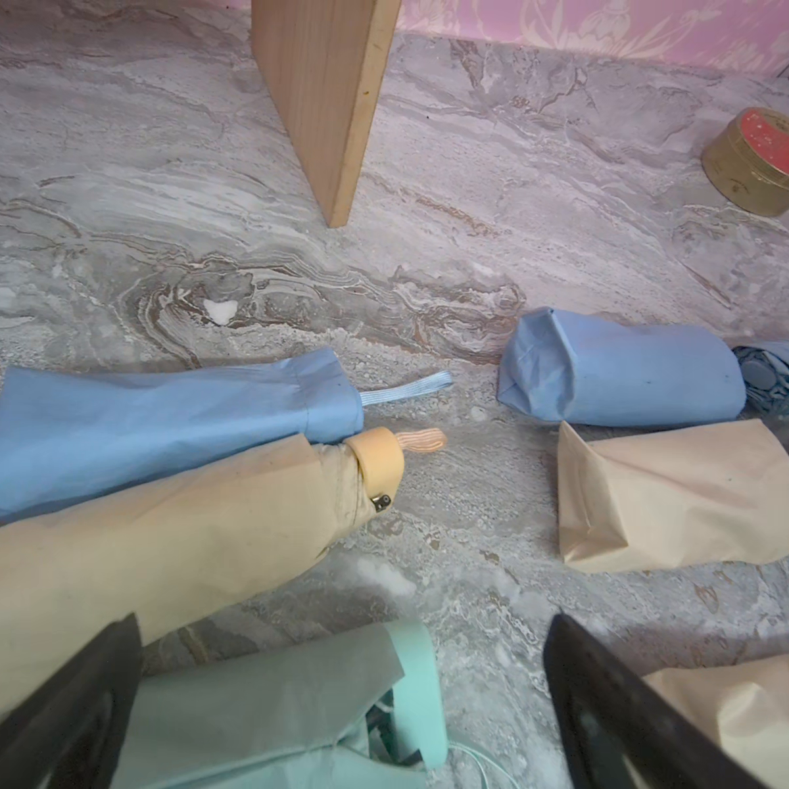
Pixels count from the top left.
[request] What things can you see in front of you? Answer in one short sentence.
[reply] I can see folded umbrellas and fabric sleeves in blue, beige and green, a wooden board, and a round tin with a red top on a marbled surface.
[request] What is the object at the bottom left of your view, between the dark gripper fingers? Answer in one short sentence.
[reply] It is a folded green umbrella with a mint-coloured handle.
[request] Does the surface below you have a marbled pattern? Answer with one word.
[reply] Yes
[request] If the end effector should aim straight at the mint umbrella at (x=275, y=711), what in-plane move is needed in mm?
[reply] 24 mm to the left, 82 mm down
